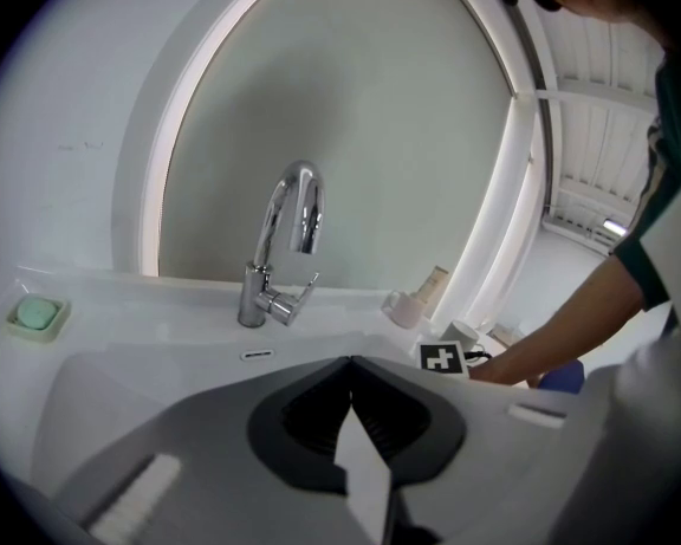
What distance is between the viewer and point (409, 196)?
642 millimetres

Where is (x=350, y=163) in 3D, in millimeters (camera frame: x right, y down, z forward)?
(28, -318, 470)

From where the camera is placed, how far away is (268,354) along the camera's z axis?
0.884 ft

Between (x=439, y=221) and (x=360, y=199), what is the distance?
1.704 ft

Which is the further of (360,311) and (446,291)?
(446,291)

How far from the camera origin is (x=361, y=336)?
1.290 feet

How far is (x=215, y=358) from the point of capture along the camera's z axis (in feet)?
0.71

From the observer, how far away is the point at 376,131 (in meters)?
0.46

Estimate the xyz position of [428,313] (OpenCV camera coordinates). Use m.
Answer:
(0.668, 0.316, 1.247)

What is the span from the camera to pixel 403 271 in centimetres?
81.9

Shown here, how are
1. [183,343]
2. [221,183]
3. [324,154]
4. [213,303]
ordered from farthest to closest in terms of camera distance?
[324,154] → [221,183] → [213,303] → [183,343]

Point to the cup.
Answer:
(401,311)

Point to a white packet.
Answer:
[365, 474]

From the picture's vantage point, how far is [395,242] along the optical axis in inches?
27.78

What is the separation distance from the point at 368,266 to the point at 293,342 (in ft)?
1.47

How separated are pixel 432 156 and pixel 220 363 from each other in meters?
0.92

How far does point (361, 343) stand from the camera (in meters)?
0.39

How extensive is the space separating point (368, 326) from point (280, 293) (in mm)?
252

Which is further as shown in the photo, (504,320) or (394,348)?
(504,320)
